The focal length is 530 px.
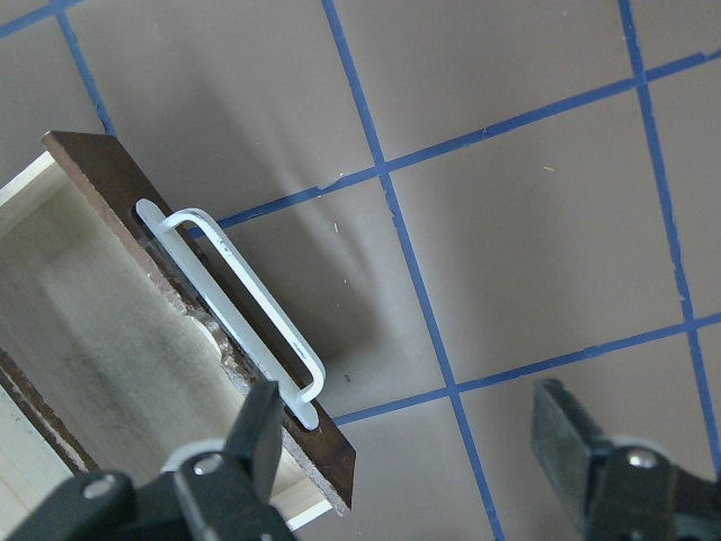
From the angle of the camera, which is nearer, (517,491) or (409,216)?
(409,216)

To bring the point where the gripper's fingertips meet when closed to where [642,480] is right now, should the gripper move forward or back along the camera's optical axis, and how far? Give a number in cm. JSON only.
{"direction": "back", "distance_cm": 6.1}

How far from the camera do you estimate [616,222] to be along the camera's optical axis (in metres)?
0.48

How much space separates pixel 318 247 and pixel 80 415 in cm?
24.8

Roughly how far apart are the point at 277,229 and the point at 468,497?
35.0 centimetres

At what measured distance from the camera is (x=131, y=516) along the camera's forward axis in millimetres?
98

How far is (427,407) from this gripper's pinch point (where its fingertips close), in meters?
0.40

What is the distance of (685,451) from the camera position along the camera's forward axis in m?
0.54

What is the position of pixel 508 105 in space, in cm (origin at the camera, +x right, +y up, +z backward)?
(12.3, 14.4, -46.6)

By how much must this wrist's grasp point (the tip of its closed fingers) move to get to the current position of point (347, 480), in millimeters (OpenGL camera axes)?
(-28, -120, -235)

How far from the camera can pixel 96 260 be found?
40.3cm

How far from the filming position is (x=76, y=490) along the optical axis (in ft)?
0.31

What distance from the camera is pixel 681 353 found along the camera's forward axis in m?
0.51

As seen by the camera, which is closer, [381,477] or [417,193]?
[417,193]

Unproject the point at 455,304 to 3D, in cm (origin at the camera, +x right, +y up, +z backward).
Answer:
(8.4, -3.6, -51.6)

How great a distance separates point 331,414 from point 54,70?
0.43m

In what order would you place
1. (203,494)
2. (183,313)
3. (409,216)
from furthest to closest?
(409,216) → (183,313) → (203,494)

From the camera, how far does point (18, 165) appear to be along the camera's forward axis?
0.51 meters

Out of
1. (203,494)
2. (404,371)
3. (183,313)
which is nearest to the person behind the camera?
(203,494)

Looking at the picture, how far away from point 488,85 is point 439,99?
4.4 cm

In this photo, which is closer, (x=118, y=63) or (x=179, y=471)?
(x=179, y=471)

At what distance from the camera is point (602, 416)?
0.53 metres

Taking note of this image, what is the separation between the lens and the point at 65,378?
1.398 feet

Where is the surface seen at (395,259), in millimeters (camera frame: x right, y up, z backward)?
(25, 8, -509)

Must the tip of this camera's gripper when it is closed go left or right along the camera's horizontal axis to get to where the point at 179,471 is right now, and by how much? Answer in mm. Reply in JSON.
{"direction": "left", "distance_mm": 48}

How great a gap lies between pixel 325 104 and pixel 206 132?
115 millimetres

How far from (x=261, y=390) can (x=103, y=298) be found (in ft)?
1.05
